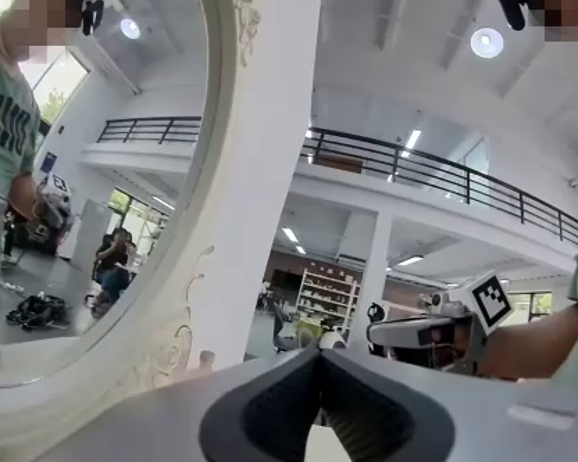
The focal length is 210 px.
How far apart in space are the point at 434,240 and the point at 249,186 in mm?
4043

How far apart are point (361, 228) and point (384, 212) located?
79.2 centimetres

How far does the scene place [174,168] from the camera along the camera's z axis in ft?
12.51

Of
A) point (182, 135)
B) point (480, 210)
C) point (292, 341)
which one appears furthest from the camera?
point (182, 135)

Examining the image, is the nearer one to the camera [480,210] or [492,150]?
[480,210]

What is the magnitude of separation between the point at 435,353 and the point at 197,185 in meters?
0.47

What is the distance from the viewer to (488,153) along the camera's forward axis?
320.4 cm

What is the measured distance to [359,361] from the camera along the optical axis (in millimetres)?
86

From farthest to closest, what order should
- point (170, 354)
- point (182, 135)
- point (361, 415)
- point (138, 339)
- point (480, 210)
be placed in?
point (182, 135) > point (480, 210) > point (170, 354) > point (138, 339) > point (361, 415)

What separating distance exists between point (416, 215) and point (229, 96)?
3109mm

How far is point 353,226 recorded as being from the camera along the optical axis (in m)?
3.66

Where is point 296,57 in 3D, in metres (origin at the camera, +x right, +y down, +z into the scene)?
(0.012, -0.592, 0.609)

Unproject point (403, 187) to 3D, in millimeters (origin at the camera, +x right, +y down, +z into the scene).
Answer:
(1706, -673, 2856)

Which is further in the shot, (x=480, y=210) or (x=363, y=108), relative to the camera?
(x=363, y=108)

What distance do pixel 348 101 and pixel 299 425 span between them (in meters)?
5.13

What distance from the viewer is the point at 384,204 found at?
286.8 centimetres

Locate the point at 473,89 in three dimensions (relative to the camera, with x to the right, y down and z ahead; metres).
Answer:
(3.766, -3.129, 3.012)

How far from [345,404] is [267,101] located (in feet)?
1.94

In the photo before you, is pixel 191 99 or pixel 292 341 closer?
pixel 292 341

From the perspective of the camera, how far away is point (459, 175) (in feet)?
9.82

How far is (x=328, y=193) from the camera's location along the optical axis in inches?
120.65

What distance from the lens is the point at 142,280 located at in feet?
1.01

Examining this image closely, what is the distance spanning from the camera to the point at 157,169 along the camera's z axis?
3901mm
